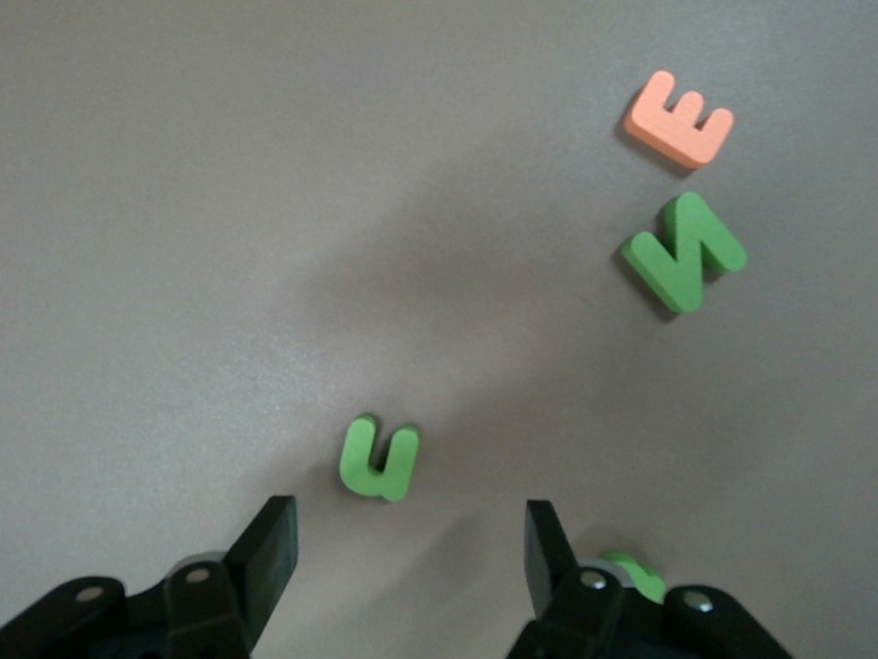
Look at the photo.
left/right + up/down from the tool axis to the small green letter @ (356, 466)
(in cm) left by 1.9 cm, up by 1.8 cm
Would moving the gripper 3 cm in its pointing direction leave it still before the small green letter @ (356, 466)? Reply YES or NO. NO
